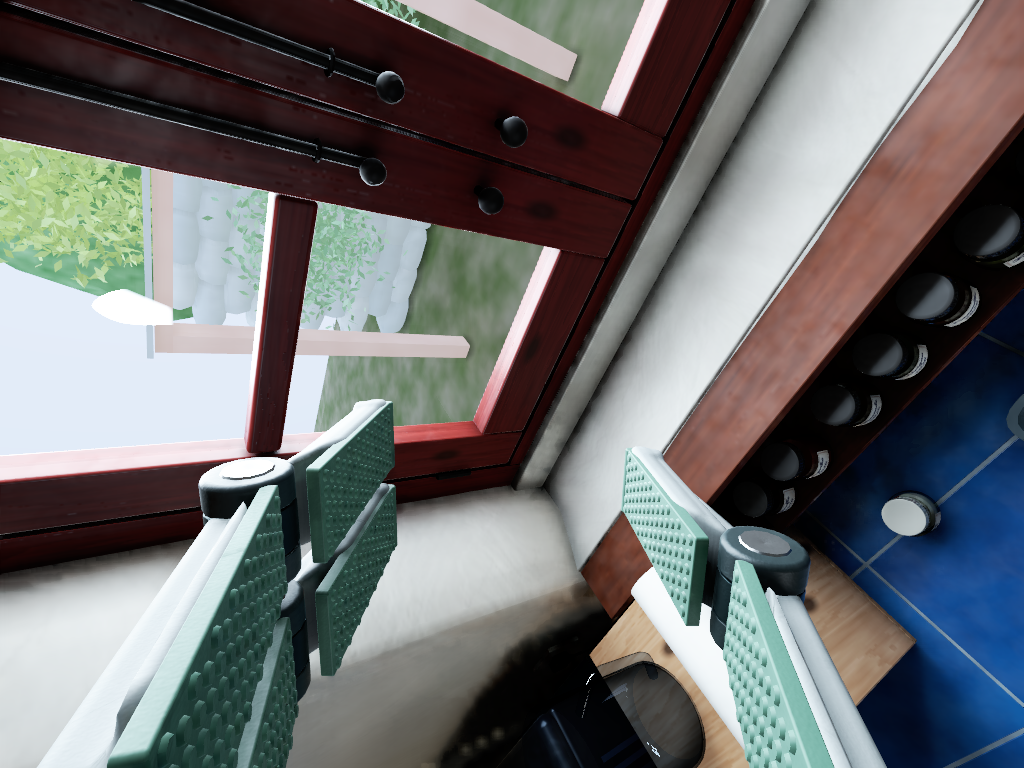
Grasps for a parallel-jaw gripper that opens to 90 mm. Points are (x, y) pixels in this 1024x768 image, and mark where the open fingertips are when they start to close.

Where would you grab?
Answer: [[891, 489], [938, 537]]

